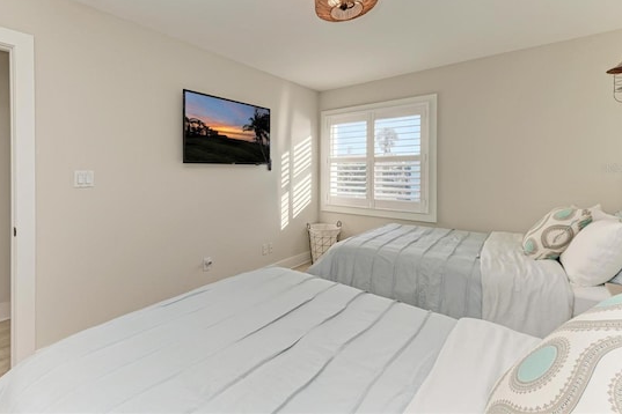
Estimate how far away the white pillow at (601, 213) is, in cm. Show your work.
Opposite edges: (588, 209), (619, 219)
Physical size ≈ 21.7 cm
Apparent size = √((619 − 588)² + (219 − 209)²) = 33 px
Focal length ≈ 300 px
Depth = focal length × physical size ÷ apparent size = 300 × 21.7 ÷ 33 = 197.3 cm
